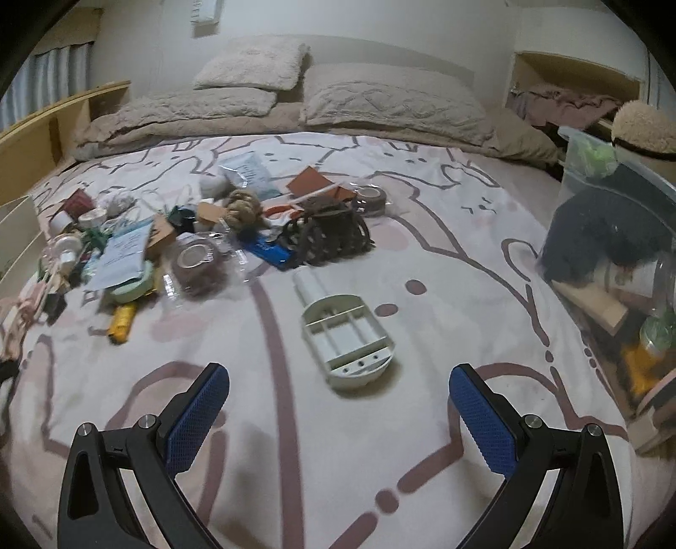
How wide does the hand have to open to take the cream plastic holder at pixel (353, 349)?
about 1.9 inches
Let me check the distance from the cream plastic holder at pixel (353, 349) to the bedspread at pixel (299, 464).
about 3.0 inches
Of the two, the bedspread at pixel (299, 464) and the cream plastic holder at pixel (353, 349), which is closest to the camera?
the bedspread
